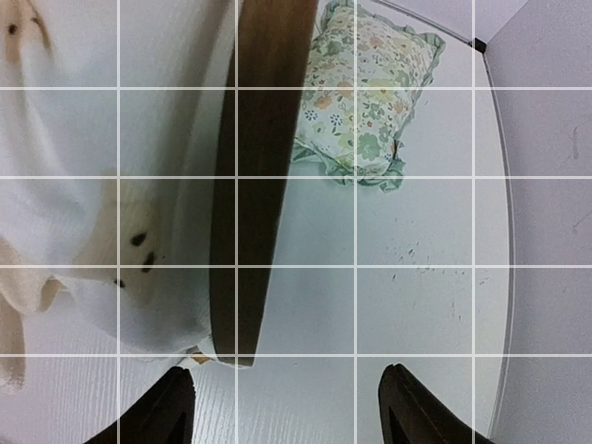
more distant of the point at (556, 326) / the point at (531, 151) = point at (531, 151)
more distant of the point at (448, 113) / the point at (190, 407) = point at (448, 113)
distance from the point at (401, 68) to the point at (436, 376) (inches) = 13
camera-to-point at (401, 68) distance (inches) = 12
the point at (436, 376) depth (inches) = 11
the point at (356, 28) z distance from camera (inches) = 12
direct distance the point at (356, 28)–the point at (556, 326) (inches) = 16
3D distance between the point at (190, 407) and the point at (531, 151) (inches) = 20
